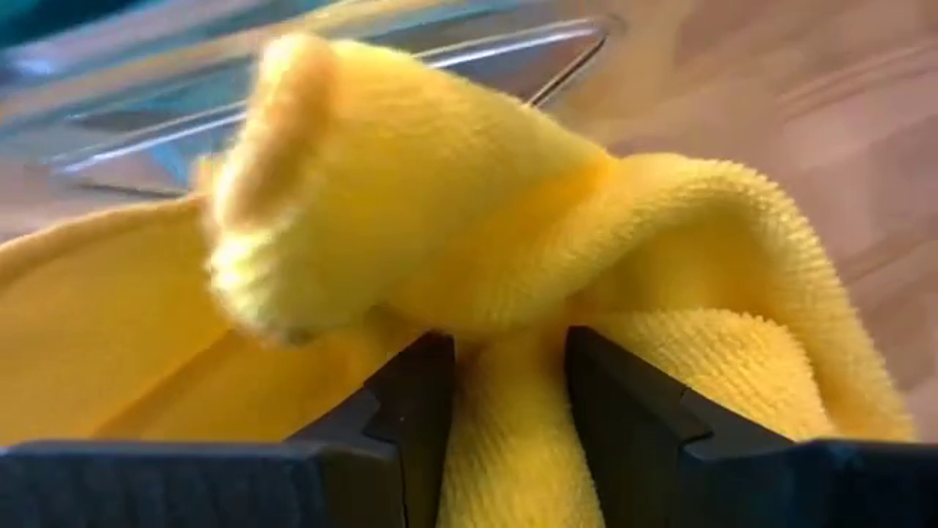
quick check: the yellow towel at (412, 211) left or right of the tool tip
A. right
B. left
B
